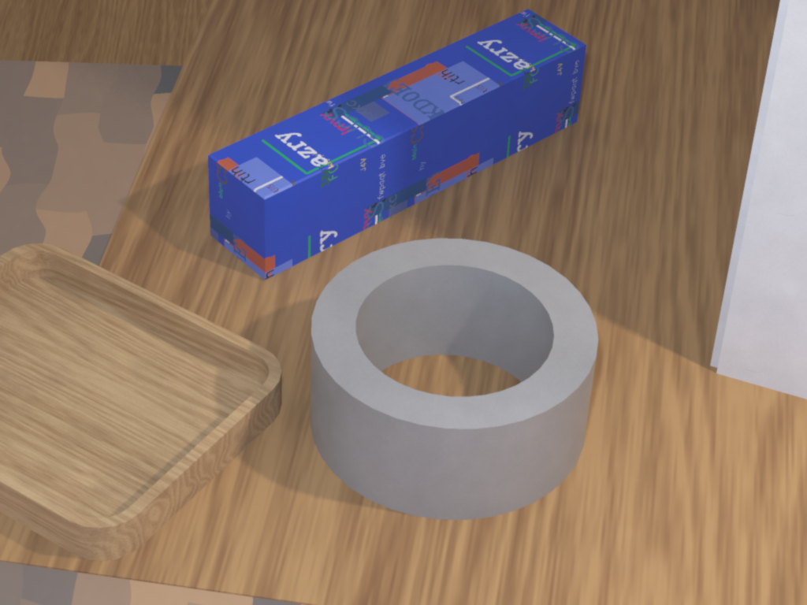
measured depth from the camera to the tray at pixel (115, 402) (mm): 781
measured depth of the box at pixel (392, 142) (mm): 855
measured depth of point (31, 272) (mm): 835
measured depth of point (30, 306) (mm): 823
